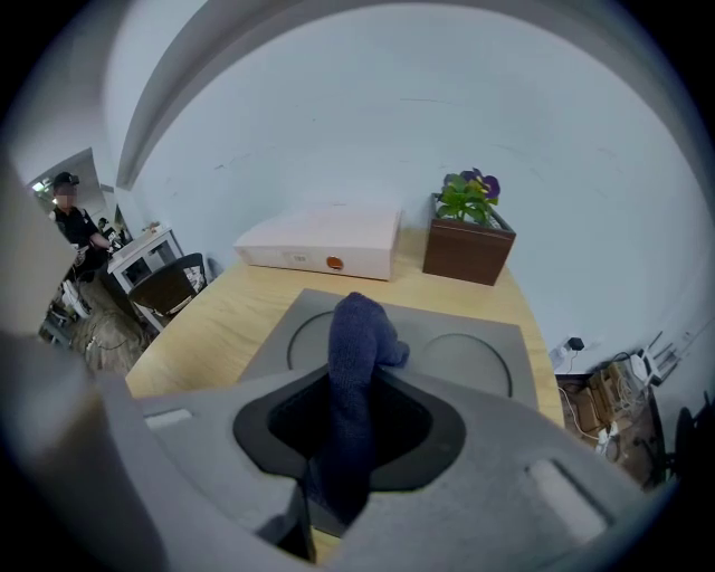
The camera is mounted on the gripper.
Estimate the camera's range to the dark blue cloth at (x=355, y=334).
A. 9.3 cm
B. 30.7 cm
C. 5.1 cm
D. 16.9 cm
-> A
What distance is there between point (x=427, y=366) and the dark blue cloth at (x=355, y=334)?
A. 7.1 cm
B. 4.5 cm
C. 17.8 cm
D. 11.2 cm
-> A
Is point (x=325, y=163) farther from the camera than point (x=465, y=183)?
A. Yes
B. No
-> A
What's the straight distance from point (x=325, y=163) over to point (x=394, y=174)?
A. 87.2 cm
B. 8.4 cm
C. 18.3 cm
D. 39.9 cm
-> C
Point (x=256, y=188) and point (x=409, y=326): which is further from the camera?
A. point (x=409, y=326)
B. point (x=256, y=188)
-> B
How far does point (x=394, y=174) lie from the point of view of this shot?
A. 15.0 cm
B. 23.1 cm
C. 35.5 cm
-> C
